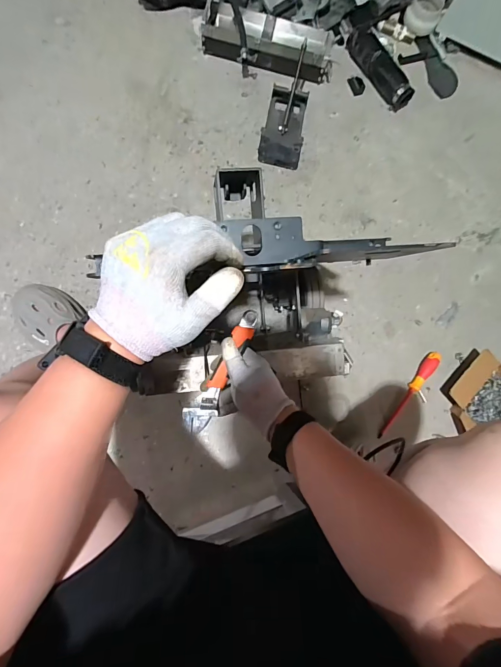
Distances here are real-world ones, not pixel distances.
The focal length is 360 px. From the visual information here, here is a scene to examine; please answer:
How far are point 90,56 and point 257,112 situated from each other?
46.0 centimetres

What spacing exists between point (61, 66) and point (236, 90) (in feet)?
1.503

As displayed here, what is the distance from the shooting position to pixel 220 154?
944 millimetres

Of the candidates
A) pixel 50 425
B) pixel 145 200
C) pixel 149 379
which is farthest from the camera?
pixel 145 200

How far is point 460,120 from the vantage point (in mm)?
1013

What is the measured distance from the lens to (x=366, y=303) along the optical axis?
91.3 cm

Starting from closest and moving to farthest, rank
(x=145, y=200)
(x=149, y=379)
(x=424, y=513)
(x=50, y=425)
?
(x=50, y=425)
(x=424, y=513)
(x=149, y=379)
(x=145, y=200)

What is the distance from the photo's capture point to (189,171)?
92.2 centimetres

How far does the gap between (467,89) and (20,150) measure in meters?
1.217

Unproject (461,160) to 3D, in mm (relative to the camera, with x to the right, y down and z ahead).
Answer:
(583, -478, 995)

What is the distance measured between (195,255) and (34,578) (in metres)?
0.256

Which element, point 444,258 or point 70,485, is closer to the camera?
point 70,485

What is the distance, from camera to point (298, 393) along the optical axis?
33.55 inches

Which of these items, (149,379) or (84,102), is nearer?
(149,379)

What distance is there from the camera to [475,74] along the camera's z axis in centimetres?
103.2

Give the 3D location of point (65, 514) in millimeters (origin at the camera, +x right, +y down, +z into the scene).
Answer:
(-138, 135, 262)

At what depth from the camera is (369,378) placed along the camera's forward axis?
2.880 ft

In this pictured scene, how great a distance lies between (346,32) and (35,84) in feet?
2.773

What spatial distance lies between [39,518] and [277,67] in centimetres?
112.9

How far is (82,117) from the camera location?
0.929m

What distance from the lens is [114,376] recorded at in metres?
0.285

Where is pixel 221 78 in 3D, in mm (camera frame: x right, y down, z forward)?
(-79, -697, 990)
